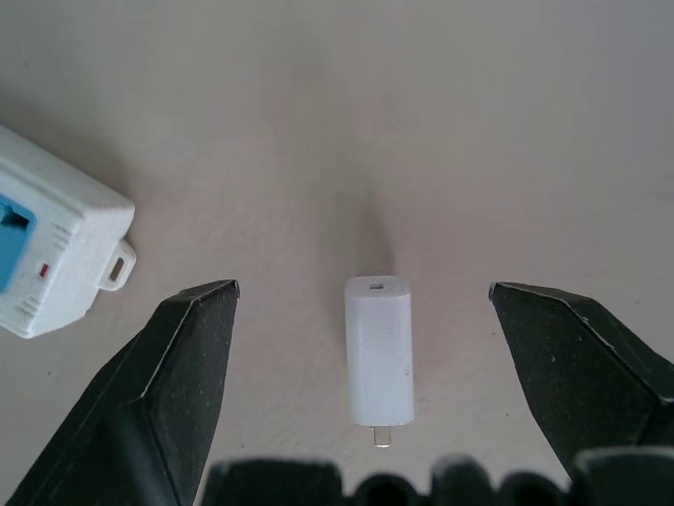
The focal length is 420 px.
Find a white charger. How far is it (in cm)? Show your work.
Position in the image: (377, 300)
Opposite edges: (348, 362), (412, 360)
Span in the image = sqrt((412 - 348)^2 + (362 - 360)^2) = 64 px
Actual span ≈ 2.2 cm
Distance from the camera = focal length * actual span / span in the image = 420 * 2.2 / 64 = 14.4 cm
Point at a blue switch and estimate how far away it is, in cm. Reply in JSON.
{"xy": [17, 220], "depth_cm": 14.4}
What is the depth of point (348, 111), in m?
0.16
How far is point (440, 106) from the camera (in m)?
0.16
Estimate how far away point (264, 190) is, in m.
0.17
